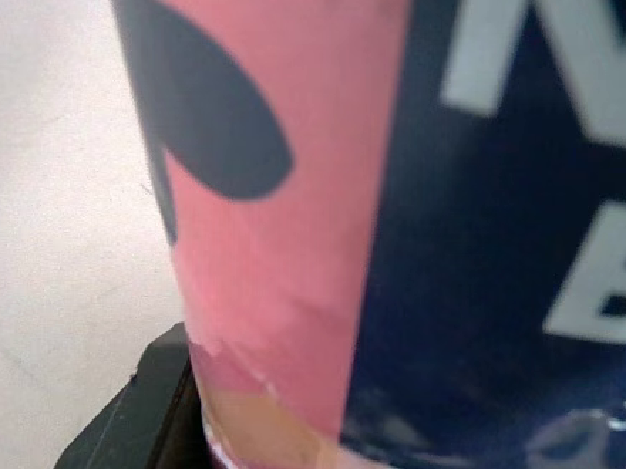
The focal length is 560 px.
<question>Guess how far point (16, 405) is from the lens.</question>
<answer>0.115 m</answer>
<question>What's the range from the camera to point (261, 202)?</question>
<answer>0.045 m</answer>
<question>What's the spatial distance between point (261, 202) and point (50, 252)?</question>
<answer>0.098 m</answer>
